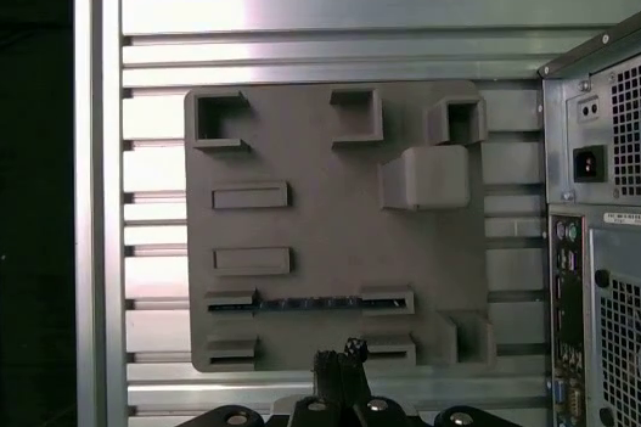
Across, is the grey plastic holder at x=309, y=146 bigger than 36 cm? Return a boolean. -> False
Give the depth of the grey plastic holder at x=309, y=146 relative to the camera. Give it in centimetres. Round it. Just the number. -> 35
